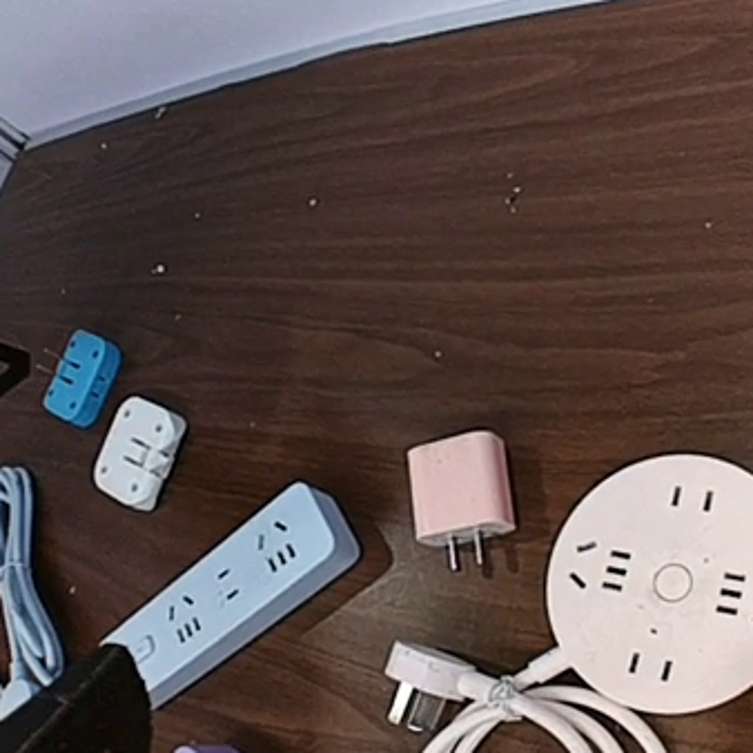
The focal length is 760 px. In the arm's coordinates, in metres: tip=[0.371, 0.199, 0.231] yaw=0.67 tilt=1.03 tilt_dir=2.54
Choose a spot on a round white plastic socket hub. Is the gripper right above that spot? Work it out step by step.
Round white plastic socket hub: pixel (678, 580)
Where the gripper would land: (697, 691)
Error right in the picture: about -0.004 m
Error up in the picture: about 0.043 m
Picture right, in the arm's axes = (cos(yaw), sin(yaw)) = (cos(0.67), sin(0.67)) = (0.784, 0.621)
Picture up, in the arm's axes = (-sin(yaw), cos(yaw)) = (-0.621, 0.784)
Move = error right * picture right + error up * picture up = -0.004 * (0.784, 0.621) + 0.043 * (-0.621, 0.784) = (-0.030, 0.031) m
New position = tip + move = (0.371, 0.199) + (-0.030, 0.031) = (0.341, 0.230) m
Distance to move = sqrt((-0.030)^2 + 0.031^2) = 0.043 m
Lined up (within 0.02 m)? 0.043 >= 0.02, so no
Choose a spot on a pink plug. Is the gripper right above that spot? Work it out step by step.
Pink plug: pixel (460, 489)
Where the gripper would land: (697, 691)
Error right in the picture: about -0.094 m
Error up in the picture: about 0.094 m
Picture right, in the arm's axes = (cos(yaw), sin(yaw)) = (cos(0.67), sin(0.67)) = (0.784, 0.621)
Picture up, in the arm's axes = (-sin(yaw), cos(yaw)) = (-0.621, 0.784)
Move = error right * picture right + error up * picture up = -0.094 * (0.784, 0.621) + 0.094 * (-0.621, 0.784) = (-0.132, 0.015) m
New position = tip + move = (0.371, 0.199) + (-0.132, 0.015) = (0.239, 0.214) m
Distance to move = sqrt((-0.132)^2 + 0.015^2) = 0.133 m
Lined up (within 0.02 m)? 0.133 >= 0.02, so no
